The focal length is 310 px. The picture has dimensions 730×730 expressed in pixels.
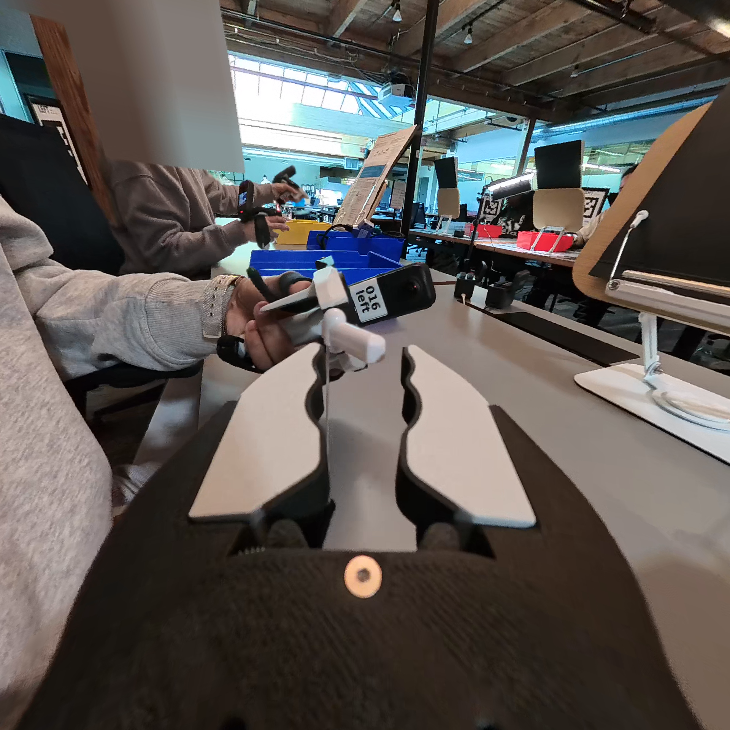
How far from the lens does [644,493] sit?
0.872 ft

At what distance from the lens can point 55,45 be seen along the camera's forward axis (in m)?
1.153

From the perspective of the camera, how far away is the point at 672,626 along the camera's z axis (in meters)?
0.179

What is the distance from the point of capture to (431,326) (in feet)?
1.997

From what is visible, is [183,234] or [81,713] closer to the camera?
[81,713]

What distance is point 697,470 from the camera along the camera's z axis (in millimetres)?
295

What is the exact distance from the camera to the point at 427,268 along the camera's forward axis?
291 millimetres

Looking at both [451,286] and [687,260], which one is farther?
[451,286]

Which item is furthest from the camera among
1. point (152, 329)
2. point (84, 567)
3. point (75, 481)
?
point (152, 329)

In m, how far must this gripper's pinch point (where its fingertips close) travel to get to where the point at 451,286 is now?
0.867

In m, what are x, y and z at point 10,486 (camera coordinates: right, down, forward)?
(-0.228, 0.078, 0.197)

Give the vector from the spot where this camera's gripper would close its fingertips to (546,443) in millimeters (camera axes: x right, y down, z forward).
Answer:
(188, 88, 173)

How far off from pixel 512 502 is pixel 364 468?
8.56 inches

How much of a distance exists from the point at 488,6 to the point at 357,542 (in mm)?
6518

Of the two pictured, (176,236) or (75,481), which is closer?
(75,481)

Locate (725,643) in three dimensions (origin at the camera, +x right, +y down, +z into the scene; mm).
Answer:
(203, 157, 173)

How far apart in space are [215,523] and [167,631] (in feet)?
0.063

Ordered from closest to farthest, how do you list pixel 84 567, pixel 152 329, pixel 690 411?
pixel 84 567 → pixel 152 329 → pixel 690 411

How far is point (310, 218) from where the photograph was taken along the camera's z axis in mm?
4674

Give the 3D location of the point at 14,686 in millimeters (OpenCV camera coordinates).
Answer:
(-175, 160, 153)

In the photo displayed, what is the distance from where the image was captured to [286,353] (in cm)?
25.1

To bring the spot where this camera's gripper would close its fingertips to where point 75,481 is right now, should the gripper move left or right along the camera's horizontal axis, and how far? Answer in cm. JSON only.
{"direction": "left", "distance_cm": 22.3}

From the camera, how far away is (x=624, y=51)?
4.689 m

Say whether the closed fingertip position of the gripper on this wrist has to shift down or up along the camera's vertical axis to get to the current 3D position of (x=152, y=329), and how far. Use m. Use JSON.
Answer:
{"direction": "up", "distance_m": 0.029}

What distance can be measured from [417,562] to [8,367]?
314 mm

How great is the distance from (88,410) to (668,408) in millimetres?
1918

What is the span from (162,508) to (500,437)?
0.082m
